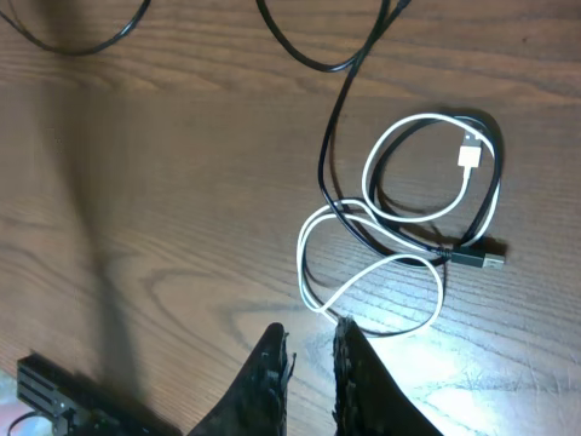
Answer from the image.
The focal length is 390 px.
Input: Where along the depth axis is the surface at (104, 24), counting from the camera? Use cm. Number only.
Output: 44.3
Input: Work out whether the surface at (132, 218) or the surface at (279, 145) is the more distant one.
Output: surface at (132, 218)
Input: Depth estimate for the surface at (439, 61), please. Use cm. Number only.
Output: 27.2
Input: Depth to the surface at (154, 183), please. Use cm. Number only.
Output: 42.5
Input: Compare the depth of the surface at (569, 366) and the surface at (3, 164); which is closer to the camera?
Output: surface at (569, 366)
Input: How much distance lies between the surface at (132, 218) and the surface at (3, 164), point to point? Use cm. Number only.
Output: 28.3
Input: Judging from the image, how far is the surface at (154, 183) from the surface at (104, 24)? Use cm. Number only.
Output: 19.1
